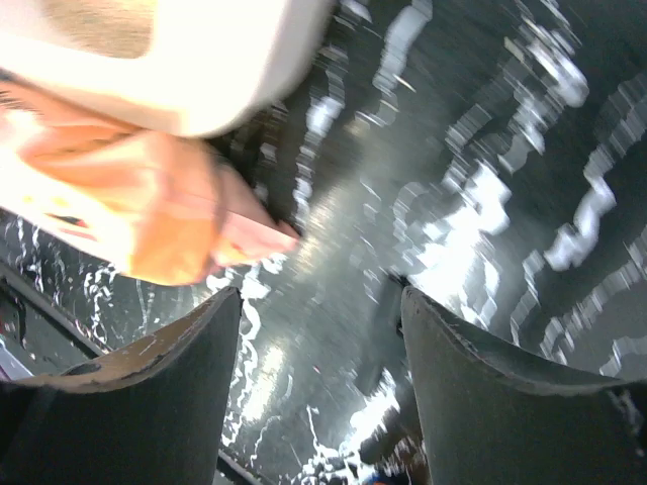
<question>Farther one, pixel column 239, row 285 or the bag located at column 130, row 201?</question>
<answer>Pixel column 239, row 285</answer>
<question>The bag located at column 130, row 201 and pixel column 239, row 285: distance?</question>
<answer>About 14.1 cm</answer>
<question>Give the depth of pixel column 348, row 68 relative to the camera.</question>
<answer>About 26.1 cm</answer>
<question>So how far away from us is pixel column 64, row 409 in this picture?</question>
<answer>About 4.8 cm</answer>
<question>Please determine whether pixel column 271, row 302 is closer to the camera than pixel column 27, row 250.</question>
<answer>Yep</answer>
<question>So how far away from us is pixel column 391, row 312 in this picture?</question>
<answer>About 29.1 cm</answer>
